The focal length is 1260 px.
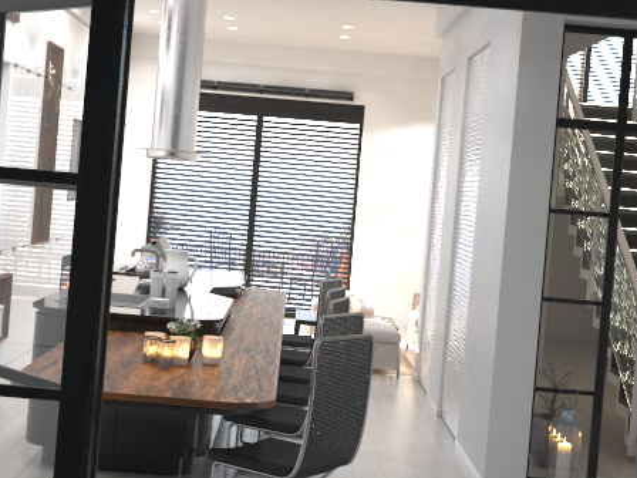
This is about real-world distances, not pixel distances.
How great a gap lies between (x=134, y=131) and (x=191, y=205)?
3.80ft

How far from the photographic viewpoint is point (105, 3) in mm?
2939

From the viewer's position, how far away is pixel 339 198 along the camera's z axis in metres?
15.7

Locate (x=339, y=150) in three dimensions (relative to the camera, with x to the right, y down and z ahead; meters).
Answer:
(0.26, -1.12, 15.88)

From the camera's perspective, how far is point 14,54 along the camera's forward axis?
2.95 m

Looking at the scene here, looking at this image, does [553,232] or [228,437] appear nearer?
[228,437]

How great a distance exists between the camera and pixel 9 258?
2.97 meters

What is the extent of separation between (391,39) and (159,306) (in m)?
7.59

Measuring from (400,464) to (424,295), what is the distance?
362 cm

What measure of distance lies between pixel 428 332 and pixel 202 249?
18.5 feet

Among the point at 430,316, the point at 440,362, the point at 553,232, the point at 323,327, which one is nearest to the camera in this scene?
the point at 323,327

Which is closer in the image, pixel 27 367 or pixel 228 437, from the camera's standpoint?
pixel 27 367

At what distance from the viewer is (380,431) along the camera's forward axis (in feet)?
28.7

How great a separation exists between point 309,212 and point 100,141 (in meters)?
13.0

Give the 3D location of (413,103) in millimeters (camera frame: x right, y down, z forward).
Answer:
(1161, -1673, 15492)

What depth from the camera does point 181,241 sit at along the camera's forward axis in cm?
1590

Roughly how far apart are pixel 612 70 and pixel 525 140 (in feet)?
2.31

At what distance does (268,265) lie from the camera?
52.3ft

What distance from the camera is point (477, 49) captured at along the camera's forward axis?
895 centimetres

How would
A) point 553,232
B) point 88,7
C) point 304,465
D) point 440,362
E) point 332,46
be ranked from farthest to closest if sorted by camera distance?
point 332,46
point 440,362
point 553,232
point 304,465
point 88,7

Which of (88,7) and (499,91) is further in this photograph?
(499,91)

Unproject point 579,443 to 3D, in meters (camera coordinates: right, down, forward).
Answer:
(1.47, 1.15, 7.22)

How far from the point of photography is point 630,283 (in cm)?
877
